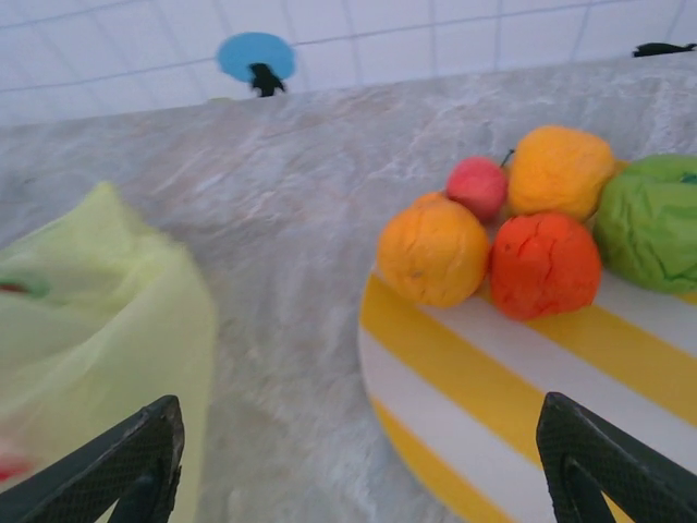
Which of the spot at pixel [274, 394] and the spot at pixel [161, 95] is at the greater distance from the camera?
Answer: the spot at pixel [161, 95]
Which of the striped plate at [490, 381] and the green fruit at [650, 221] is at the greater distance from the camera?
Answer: the striped plate
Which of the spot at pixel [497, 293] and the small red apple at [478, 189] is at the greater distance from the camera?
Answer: the small red apple at [478, 189]
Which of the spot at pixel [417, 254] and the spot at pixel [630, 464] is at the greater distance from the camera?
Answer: the spot at pixel [417, 254]
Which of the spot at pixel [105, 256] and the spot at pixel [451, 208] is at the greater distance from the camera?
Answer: the spot at pixel [105, 256]
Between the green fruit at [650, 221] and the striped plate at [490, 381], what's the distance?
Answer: roughly 11.7 cm
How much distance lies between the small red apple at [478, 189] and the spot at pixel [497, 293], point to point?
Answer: roughly 7.4 cm
